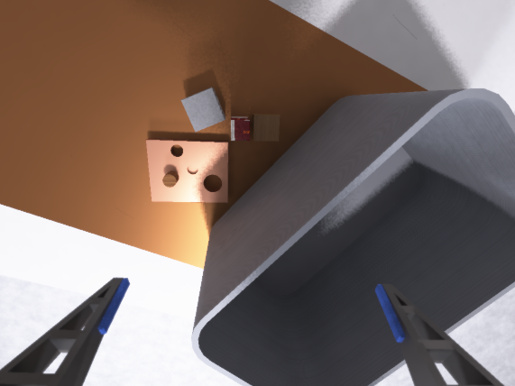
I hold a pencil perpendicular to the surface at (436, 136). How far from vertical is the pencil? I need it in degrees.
90°
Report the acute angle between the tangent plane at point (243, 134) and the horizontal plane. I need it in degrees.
1°
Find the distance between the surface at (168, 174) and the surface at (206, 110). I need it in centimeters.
9.5 centimeters
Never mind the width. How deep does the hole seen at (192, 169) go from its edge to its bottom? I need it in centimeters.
0.5 centimeters
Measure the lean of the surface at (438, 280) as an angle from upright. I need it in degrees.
0°
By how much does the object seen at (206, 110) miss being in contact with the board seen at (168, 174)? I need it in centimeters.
1.4 centimeters
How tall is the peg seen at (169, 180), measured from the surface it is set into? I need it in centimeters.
1.8 centimeters
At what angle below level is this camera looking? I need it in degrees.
70°
